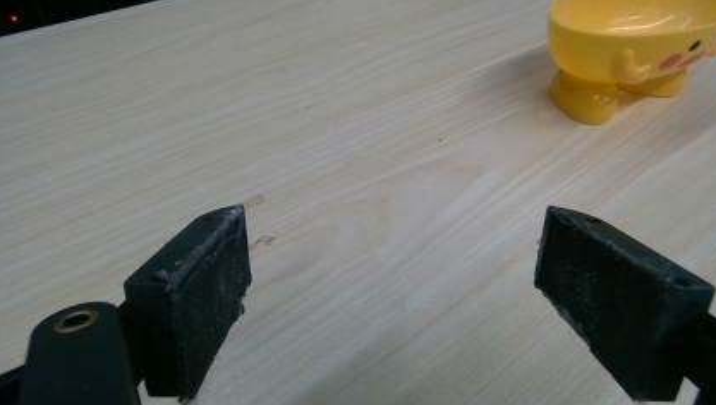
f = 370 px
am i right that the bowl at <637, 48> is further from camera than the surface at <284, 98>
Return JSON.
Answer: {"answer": false}
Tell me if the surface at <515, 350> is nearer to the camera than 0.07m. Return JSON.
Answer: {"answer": false}
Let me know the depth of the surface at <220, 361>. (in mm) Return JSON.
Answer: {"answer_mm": 144}
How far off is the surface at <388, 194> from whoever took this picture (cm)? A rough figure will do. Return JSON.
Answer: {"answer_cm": 20}
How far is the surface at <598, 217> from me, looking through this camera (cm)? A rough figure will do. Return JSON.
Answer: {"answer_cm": 18}
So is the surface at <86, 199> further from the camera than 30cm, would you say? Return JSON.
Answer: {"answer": false}
